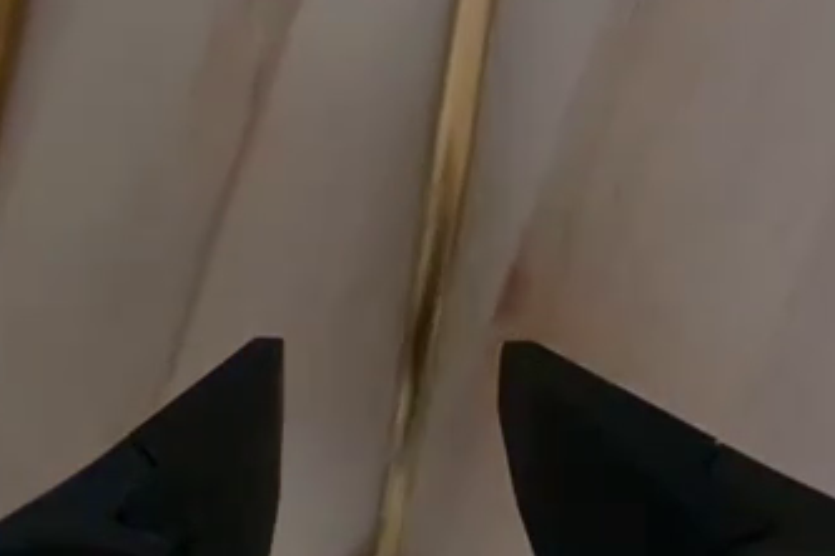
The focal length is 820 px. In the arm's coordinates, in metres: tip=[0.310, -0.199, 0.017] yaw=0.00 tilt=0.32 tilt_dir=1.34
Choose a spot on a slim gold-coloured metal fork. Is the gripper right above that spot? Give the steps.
Slim gold-coloured metal fork: at (437, 259)
Going straight down, the gripper lands at: (382, 352)
Offset right in the image ~ 0.008 m
Offset up in the image ~ 0.015 m
Image right, in the arm's axes = (cos(yaw), sin(yaw)) = (cos(0.00), sin(0.00)) = (1.000, 0.000)
Image up, in the arm's axes = (-sin(yaw), cos(yaw)) = (0.000, 1.000)
Move = offset right * image right + offset up * image up = 0.008 * (1.000, 0.000) + 0.015 * (0.000, 1.000) = (0.008, 0.015) m
New position = tip + move = (0.310, -0.199) + (0.008, 0.015) = (0.318, -0.184) m
Distance to move = sqrt(0.008**2 + 0.015**2) = 0.017 m
Lined up (within 0.02 m)? 0.017 < 0.02, so yes
